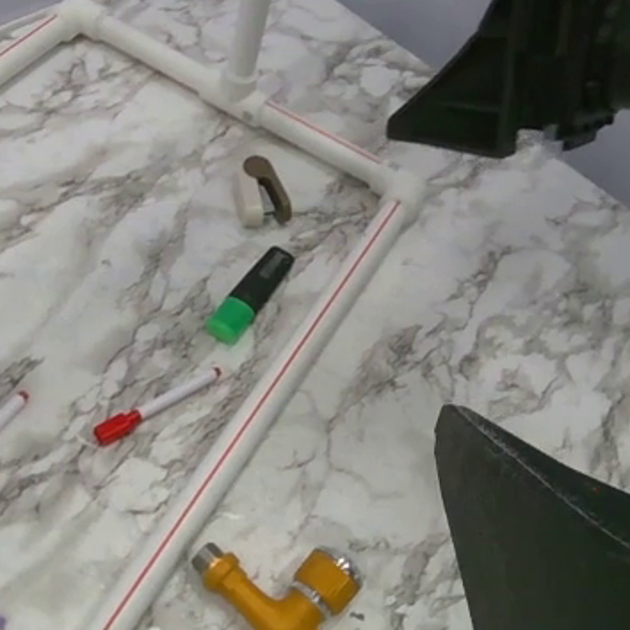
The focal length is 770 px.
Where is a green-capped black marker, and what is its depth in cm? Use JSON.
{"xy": [237, 312], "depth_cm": 60.1}
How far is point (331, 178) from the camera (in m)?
0.725
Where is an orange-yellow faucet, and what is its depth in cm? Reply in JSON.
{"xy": [283, 618], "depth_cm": 46.9}
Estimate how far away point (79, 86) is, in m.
0.741
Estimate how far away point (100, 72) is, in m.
0.757
